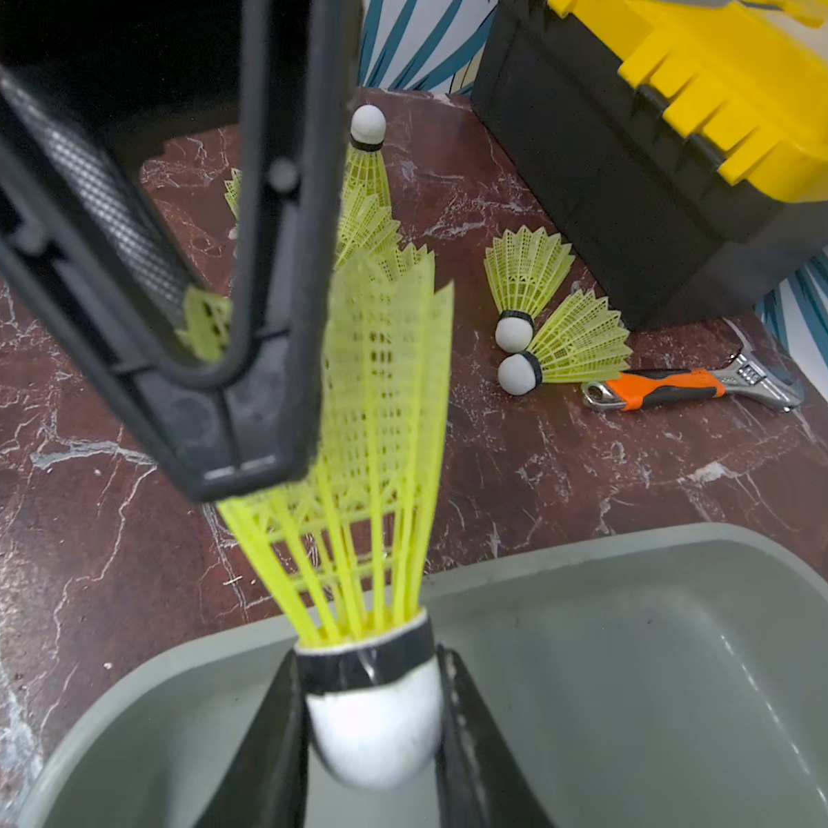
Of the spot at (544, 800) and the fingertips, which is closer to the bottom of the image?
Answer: The spot at (544, 800).
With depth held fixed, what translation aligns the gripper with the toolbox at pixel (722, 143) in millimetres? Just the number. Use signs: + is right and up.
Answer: +207, +96
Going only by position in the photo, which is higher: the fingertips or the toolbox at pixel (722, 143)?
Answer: The toolbox at pixel (722, 143).
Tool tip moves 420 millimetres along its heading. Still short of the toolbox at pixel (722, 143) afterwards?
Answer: Nope.
